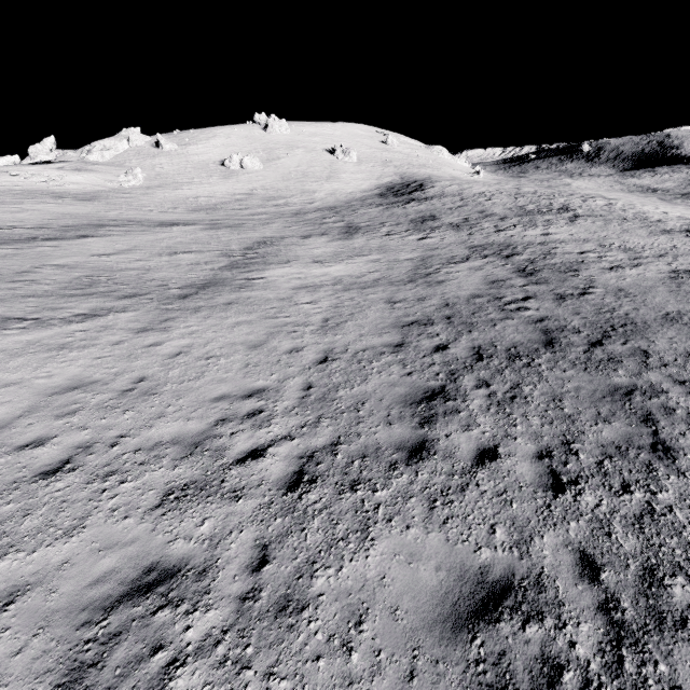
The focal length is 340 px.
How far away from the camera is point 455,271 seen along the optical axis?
16.5 m

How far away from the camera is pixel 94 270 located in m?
16.3

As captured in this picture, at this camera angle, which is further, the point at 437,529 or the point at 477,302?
the point at 477,302

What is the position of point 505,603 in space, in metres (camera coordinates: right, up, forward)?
(1.83, -2.95, 3.94)

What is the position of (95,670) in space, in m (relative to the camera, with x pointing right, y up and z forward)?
(-2.55, -3.33, 3.53)

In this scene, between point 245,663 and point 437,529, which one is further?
point 437,529

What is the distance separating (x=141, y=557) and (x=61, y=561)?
102 centimetres

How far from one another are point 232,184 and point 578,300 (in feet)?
200

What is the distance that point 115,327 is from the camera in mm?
11078

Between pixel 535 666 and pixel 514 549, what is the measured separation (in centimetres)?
123

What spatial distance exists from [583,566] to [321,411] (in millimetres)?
4814

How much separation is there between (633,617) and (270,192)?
206 ft

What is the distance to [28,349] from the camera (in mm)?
9453

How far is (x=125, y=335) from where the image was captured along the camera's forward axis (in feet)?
34.8

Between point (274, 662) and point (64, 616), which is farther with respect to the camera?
point (64, 616)

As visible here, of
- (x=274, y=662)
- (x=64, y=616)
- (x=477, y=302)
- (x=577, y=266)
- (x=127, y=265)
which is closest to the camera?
(x=274, y=662)

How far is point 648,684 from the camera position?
326 cm

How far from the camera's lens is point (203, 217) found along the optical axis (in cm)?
3825

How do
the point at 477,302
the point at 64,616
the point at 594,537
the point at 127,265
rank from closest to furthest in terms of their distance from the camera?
the point at 64,616, the point at 594,537, the point at 477,302, the point at 127,265

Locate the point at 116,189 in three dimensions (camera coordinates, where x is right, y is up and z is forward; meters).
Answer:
(-33.96, 23.20, 51.38)

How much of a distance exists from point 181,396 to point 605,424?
8.74m

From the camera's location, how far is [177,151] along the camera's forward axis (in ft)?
243

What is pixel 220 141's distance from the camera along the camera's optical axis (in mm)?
79625
